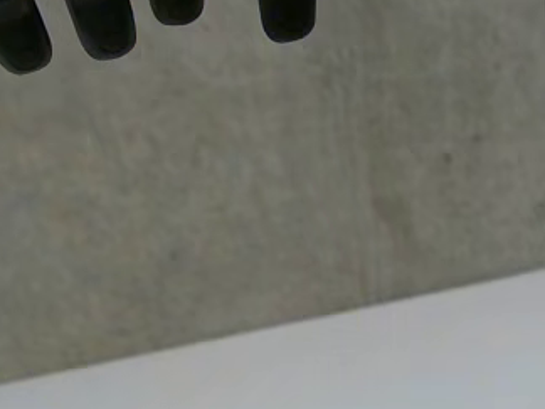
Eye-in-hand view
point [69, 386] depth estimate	0.656 metres
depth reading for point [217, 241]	0.693 metres
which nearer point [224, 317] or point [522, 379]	Point [522, 379]
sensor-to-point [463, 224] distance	0.736 metres
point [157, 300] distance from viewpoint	0.695 metres
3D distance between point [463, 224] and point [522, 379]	0.229 metres
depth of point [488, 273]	0.754 metres
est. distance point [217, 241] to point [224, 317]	0.085 metres
